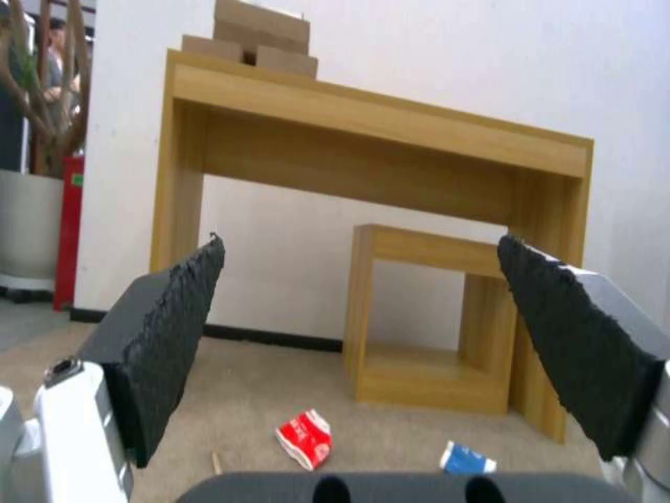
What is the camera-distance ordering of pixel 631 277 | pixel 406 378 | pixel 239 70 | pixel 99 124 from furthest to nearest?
1. pixel 631 277
2. pixel 99 124
3. pixel 406 378
4. pixel 239 70

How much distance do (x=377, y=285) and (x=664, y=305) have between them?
1.707 m

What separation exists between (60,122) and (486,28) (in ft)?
7.583

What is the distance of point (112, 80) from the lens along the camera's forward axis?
5.030ft

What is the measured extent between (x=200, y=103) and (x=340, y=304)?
963mm

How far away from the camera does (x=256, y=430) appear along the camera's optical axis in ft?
3.076

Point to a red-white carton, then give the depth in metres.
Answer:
(305,436), 0.868 metres

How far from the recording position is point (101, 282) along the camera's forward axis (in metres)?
1.538

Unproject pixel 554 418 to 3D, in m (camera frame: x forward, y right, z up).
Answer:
(1.144, 0.750, -0.431)

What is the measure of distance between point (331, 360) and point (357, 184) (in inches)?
24.14

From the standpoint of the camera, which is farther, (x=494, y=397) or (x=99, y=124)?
(x=99, y=124)

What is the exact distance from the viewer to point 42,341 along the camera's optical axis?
126.7 centimetres

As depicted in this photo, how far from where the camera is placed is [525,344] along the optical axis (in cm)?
130.2

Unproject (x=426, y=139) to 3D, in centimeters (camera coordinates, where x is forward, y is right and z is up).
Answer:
(108.0, 29.2, 26.7)

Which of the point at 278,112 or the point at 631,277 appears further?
the point at 631,277

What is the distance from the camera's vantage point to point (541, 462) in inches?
39.14

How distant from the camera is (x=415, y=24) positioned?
1.693 metres

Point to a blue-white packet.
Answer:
[466, 460]

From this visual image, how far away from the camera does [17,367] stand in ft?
3.490
